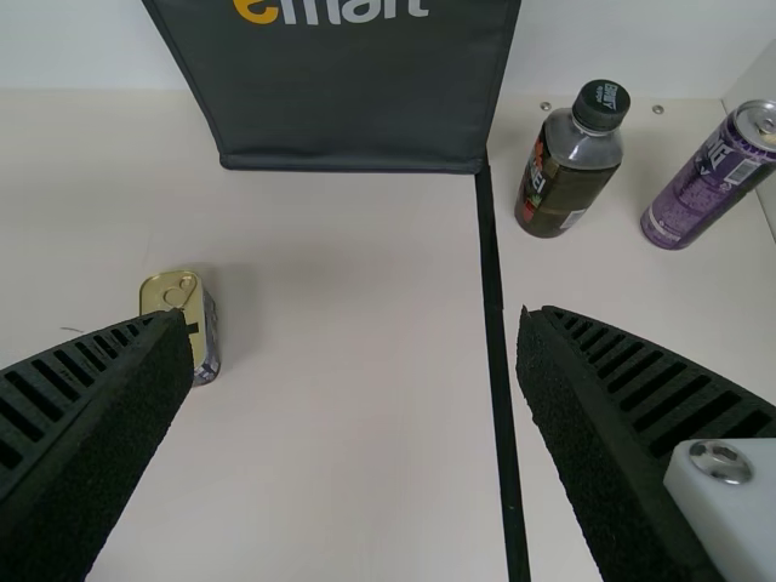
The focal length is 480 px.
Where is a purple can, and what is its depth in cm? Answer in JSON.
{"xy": [709, 182], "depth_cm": 41.9}
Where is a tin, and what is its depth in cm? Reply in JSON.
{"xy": [201, 300], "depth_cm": 42.9}
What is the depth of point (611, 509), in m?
0.07
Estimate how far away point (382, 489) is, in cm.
40.2
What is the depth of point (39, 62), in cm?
56.0
